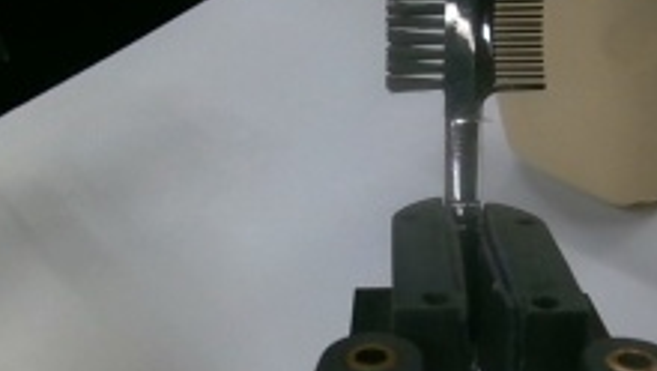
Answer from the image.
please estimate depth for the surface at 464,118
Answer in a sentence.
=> It's 3.3 in away.
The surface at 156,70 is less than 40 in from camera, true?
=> yes
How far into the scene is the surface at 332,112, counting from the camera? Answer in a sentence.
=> I'd say 15.2 in.
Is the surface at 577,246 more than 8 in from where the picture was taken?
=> yes
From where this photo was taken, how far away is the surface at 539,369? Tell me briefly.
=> About 2.7 in.
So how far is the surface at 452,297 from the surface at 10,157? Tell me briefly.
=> Best guess: 18.7 in.
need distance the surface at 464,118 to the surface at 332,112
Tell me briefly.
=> Just about 11.9 in.
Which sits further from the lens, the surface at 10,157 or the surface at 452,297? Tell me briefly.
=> Probably the surface at 10,157.
